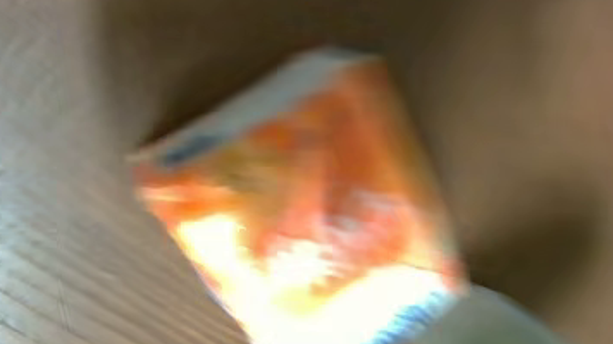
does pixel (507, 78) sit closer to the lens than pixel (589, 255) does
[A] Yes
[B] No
A
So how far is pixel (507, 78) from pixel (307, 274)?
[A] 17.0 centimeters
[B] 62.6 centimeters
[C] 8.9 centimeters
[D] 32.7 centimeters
C
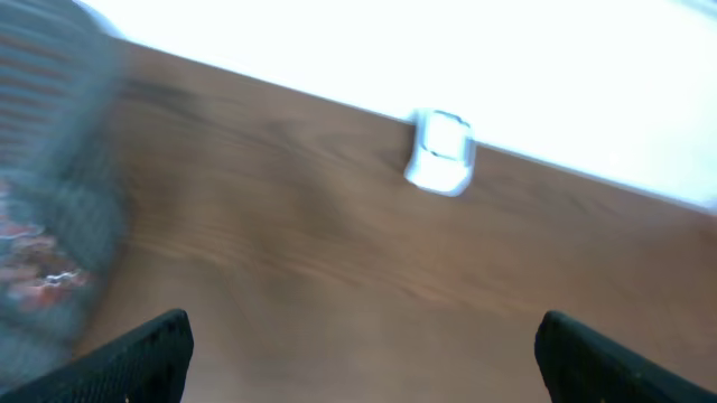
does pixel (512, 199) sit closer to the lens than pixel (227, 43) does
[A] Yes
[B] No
B
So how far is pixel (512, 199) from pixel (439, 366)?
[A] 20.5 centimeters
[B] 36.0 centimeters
B
